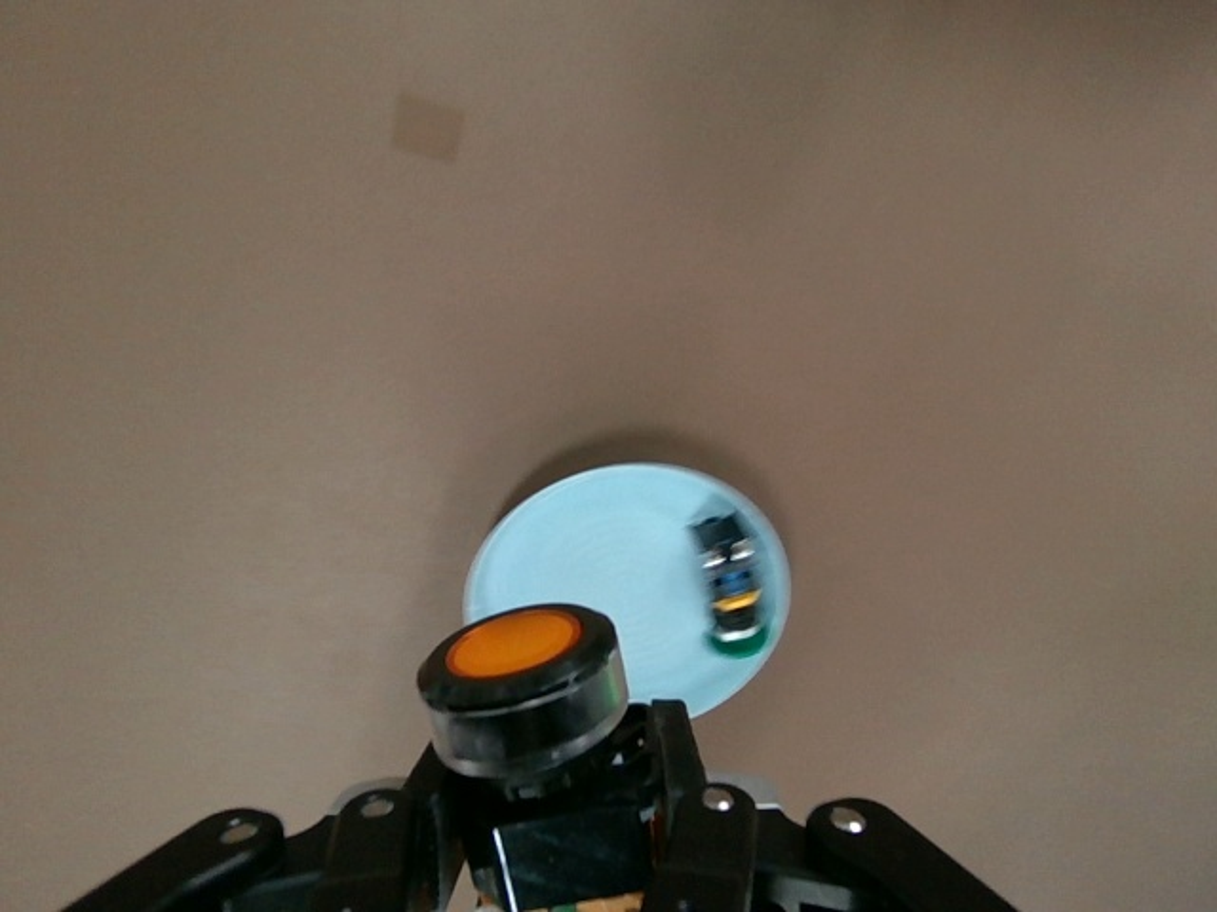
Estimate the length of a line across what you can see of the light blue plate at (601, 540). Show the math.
True size ≈ 17.3 cm
Edge pixels: (511, 513), (778, 639)
Size in pixels = sqrt((778 - 511)^2 + (639 - 513)^2) = 295 px
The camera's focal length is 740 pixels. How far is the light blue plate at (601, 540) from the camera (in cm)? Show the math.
Distance = focal length * true size / size in pixels = 740 * 17.3 / 295 = 43.4 cm
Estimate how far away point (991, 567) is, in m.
0.456
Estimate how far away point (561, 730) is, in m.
0.122
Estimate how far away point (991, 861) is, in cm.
56.8
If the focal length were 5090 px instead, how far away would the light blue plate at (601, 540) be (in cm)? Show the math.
Distance = focal length * true size / size in pixels = 5090 * 17.3 / 295 = 298.5 cm
